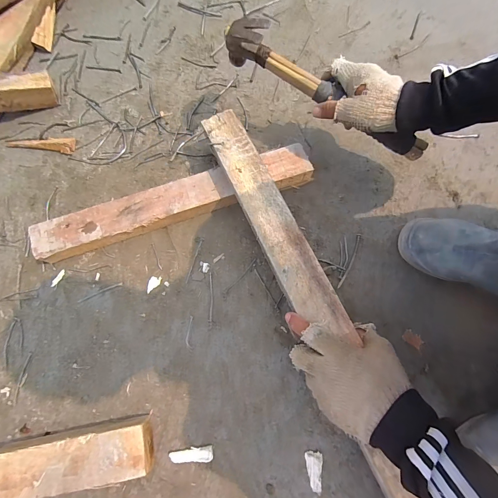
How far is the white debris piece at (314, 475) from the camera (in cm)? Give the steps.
Opposite edges: (312, 450), (320, 495)
Real span ≈ 6.3 cm
Span in the image = √((320 − 312)² + (495 − 450)²) = 46 px
Focal length ≈ 300 px
Distance = focal length × real span ÷ span in the image = 300 × 6.3 ÷ 46 = 41.1 cm
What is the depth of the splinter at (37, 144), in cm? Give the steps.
Opposite edges: (7, 146), (76, 146)
Real span ≈ 12.6 cm
Span in the image = 76 − 7 = 69 px
Distance = focal length × real span ÷ span in the image = 300 × 12.6 ÷ 69 = 54.8 cm
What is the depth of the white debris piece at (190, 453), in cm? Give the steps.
Opposite edges: (168, 457), (213, 453)
Real span ≈ 6.3 cm
Span in the image = √((213 − 168)² + (457 − 453)²) = 45 px
Distance = focal length × real span ÷ span in the image = 300 × 6.3 ÷ 45 = 42.0 cm
